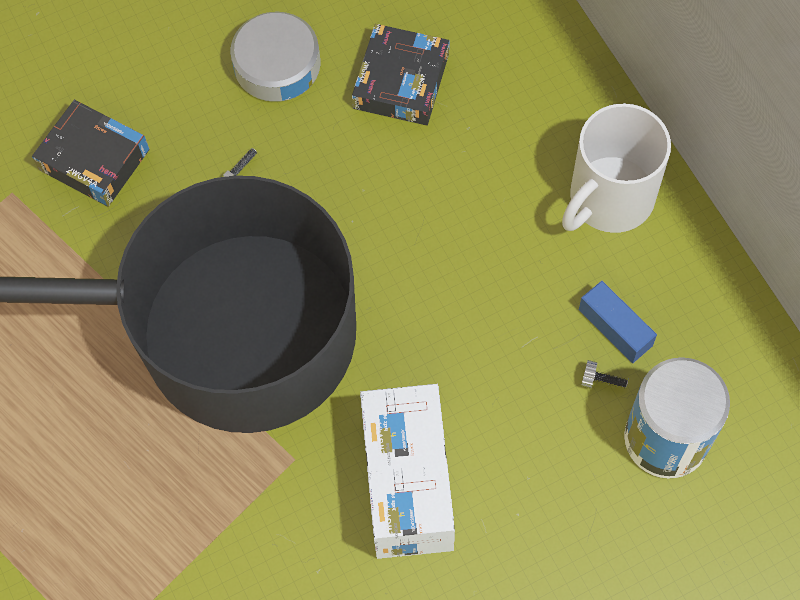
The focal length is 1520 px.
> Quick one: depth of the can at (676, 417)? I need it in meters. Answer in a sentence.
In this image, the depth of the can at (676, 417) is roughly 1.23m.
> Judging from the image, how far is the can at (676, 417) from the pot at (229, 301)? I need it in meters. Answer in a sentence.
The estimated distance from the pot at (229, 301) to the can at (676, 417) is 0.42m.
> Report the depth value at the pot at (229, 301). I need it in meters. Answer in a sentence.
The photo places the pot at (229, 301) at a depth of 1.39m.
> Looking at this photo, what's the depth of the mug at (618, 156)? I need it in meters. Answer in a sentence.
The estimated depth of the mug at (618, 156) from the camera is 1.44m.
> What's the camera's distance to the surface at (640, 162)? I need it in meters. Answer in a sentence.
Along the camera's viewing axis, the surface at (640, 162) is 1.43m out.
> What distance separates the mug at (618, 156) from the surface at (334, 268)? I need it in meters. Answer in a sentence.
The 3D distance between the mug at (618, 156) and the surface at (334, 268) comes to 0.29m.
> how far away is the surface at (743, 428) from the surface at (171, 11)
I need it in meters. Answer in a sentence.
The straight-line distance between the surface at (171, 11) and the surface at (743, 428) is 0.69m.
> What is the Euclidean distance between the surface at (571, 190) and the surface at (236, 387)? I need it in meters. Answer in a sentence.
The estimated distance from the surface at (236, 387) to the surface at (571, 190) is 0.36m.
